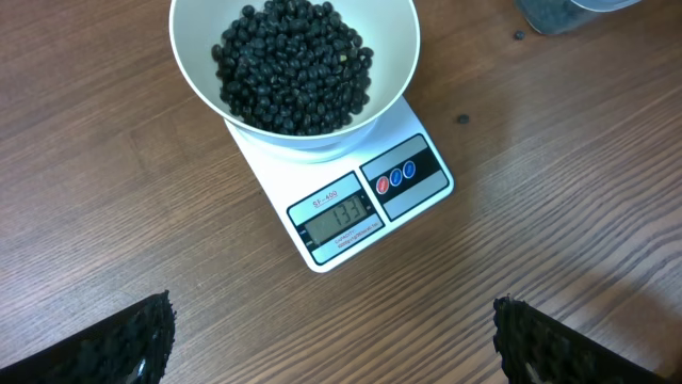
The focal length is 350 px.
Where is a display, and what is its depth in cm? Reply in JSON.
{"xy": [346, 213], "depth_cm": 29.6}
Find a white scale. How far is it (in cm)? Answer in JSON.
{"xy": [346, 191], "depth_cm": 29.5}
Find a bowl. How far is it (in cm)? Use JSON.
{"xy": [385, 21], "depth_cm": 27.4}
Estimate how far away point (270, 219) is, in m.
0.304
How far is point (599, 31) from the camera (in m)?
0.397
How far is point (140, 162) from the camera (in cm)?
30.0
